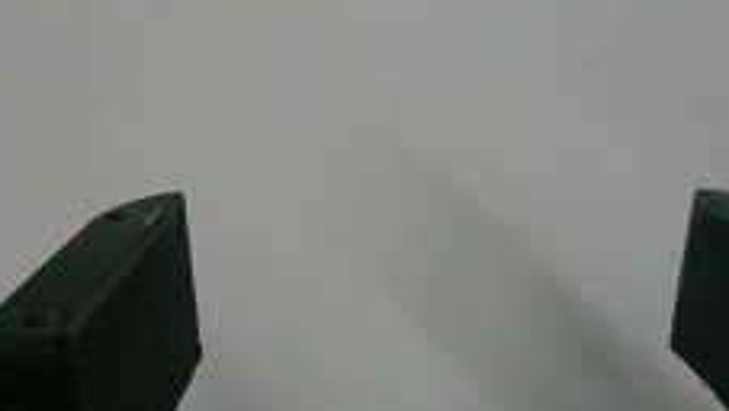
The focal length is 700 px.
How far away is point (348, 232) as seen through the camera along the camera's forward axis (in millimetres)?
159

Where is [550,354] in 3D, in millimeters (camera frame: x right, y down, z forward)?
(37, 29, 134)

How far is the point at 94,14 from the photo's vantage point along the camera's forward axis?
8.48 inches

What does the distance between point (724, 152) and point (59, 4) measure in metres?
0.193

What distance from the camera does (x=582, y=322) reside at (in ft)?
0.445

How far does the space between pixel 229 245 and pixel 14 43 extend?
0.110 metres

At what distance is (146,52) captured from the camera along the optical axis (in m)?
0.202

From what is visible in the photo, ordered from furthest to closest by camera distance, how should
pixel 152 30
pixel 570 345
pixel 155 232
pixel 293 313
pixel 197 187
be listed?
1. pixel 152 30
2. pixel 197 187
3. pixel 293 313
4. pixel 570 345
5. pixel 155 232

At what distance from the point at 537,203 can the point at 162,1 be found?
12.8cm

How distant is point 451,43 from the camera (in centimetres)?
17.4

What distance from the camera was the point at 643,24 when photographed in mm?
161

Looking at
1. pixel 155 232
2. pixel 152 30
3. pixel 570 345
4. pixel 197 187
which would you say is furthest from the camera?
pixel 152 30

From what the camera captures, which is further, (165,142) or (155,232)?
(165,142)

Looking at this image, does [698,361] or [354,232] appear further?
[354,232]

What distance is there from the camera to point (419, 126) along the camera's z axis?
6.55 inches

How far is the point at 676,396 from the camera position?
4.89 inches

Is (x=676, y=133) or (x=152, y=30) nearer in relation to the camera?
(x=676, y=133)

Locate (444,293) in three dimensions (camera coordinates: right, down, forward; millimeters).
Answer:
(17, 19, 146)

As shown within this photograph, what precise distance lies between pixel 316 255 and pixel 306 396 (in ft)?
0.105

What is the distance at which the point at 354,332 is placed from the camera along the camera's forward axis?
0.488 feet

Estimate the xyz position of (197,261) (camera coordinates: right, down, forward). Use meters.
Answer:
(-0.040, 0.014, 0.168)

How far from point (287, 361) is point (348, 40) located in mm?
84

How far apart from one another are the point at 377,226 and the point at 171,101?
0.236 ft
